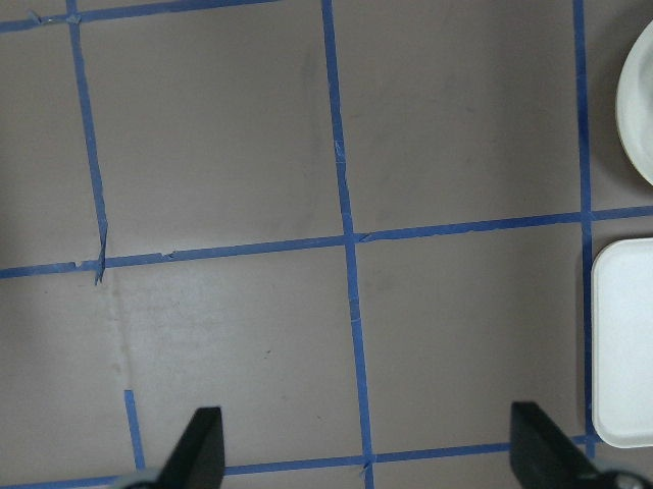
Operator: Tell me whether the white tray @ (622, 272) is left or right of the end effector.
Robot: Confirmed: right.
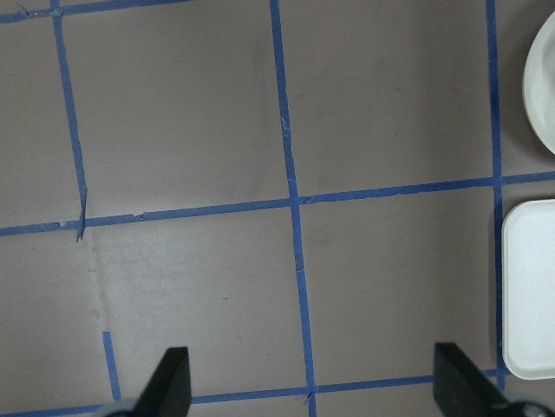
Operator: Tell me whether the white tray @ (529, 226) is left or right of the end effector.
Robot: Confirmed: right.
